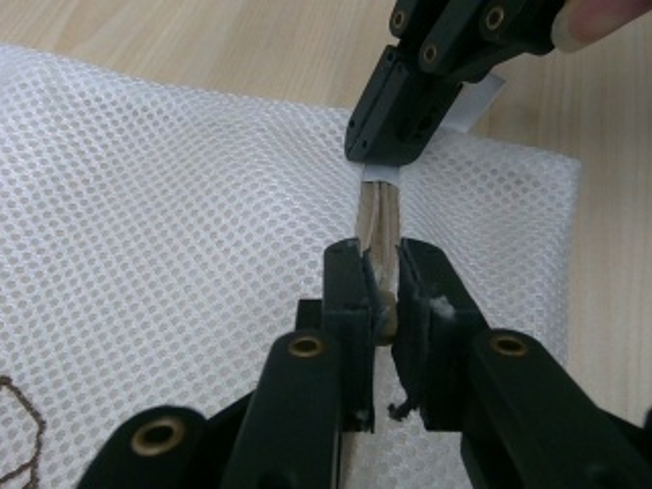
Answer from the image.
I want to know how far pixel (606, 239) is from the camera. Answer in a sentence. The range from the camera to pixel (606, 239) is 15.5 centimetres.
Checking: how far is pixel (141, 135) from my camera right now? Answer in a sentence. Seen from the camera, pixel (141, 135) lies at a depth of 16.9 centimetres.
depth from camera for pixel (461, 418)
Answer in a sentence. Pixel (461, 418) has a depth from the camera of 7.5 centimetres.
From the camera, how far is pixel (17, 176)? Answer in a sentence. Pixel (17, 176) is at a depth of 15.9 centimetres.
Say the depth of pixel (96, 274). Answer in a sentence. Relative to the camera, pixel (96, 274) sits at a depth of 14.8 centimetres.
